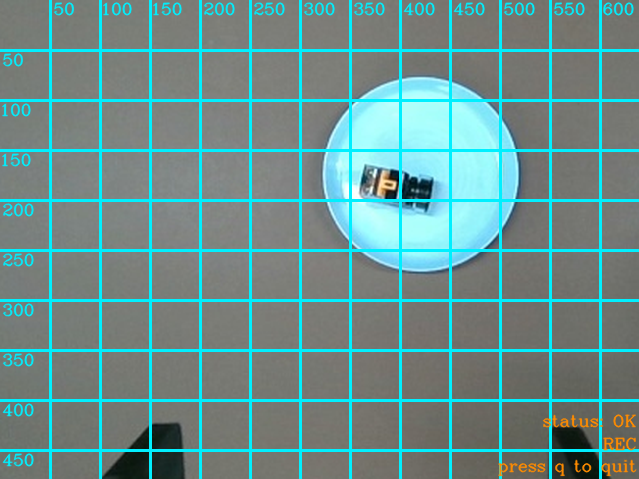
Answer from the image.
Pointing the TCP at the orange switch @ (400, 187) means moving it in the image up.
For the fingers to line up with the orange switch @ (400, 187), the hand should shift 0.6 cm right.
